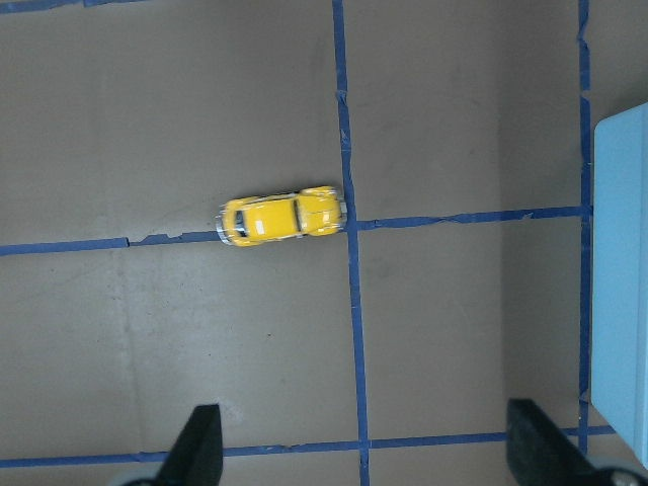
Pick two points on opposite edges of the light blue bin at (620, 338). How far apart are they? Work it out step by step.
True size ≈ 30.0 cm
Opposite edges: (619, 113), (619, 434)
Size in pixels = 434 - 113 = 321 px
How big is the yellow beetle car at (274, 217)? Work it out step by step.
True size ≈ 13.4 cm
Opposite edges: (216, 226), (345, 207)
Size in pixels = sqrt((345 - 216)^2 + (226 - 207)^2) = 130 px
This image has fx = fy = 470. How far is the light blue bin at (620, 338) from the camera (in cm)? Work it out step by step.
Distance from the camera = focal length * true size / size in pixels = 470 * 30.0 / 321 = 43.9 cm
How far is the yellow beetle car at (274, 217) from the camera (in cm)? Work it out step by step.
Distance from the camera = focal length * true size / size in pixels = 470 * 13.4 / 130 = 48.4 cm
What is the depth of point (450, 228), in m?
0.482
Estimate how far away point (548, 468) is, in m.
0.117
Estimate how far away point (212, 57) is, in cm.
46.1
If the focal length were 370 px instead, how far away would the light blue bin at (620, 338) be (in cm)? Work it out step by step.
Distance from the camera = focal length * true size / size in pixels = 370 * 30.0 / 321 = 34.6 cm
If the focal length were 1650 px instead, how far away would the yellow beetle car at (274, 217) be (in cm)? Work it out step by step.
Distance from the camera = focal length * true size / size in pixels = 1650 * 13.4 / 130 = 170.1 cm
